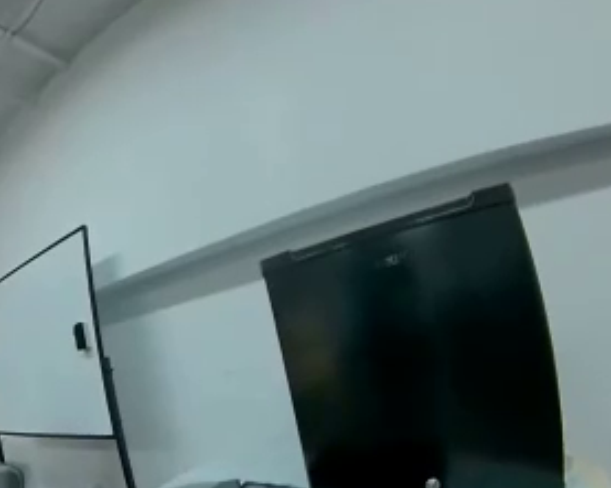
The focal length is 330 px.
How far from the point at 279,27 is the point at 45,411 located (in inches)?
77.67

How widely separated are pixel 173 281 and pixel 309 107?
2.930ft

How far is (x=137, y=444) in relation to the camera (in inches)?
49.88

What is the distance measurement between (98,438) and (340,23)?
1.864m

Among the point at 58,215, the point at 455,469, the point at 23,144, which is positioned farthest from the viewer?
the point at 23,144

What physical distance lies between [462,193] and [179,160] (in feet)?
3.397

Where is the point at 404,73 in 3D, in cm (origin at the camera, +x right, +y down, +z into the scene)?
(33.5, -56.3, 108.9)

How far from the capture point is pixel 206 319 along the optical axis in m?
1.290

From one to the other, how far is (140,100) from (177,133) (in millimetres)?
347

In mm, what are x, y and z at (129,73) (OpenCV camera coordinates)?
(-839, -899, 1489)

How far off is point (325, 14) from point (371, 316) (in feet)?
4.029

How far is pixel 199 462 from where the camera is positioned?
3.821 ft

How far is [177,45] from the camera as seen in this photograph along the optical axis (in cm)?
141.6

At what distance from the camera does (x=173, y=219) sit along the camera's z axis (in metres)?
1.243

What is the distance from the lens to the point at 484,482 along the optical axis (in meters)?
0.388

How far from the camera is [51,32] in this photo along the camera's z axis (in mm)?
1514

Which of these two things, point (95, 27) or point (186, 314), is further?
point (95, 27)

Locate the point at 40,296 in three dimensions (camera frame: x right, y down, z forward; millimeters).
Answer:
(-1212, 198, 1214)

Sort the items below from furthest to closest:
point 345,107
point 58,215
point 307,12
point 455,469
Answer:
point 58,215
point 307,12
point 345,107
point 455,469

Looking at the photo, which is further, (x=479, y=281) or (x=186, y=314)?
(x=186, y=314)

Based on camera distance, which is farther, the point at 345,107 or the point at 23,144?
the point at 23,144

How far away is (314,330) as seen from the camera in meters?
0.507

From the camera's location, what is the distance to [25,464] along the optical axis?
144.2 cm
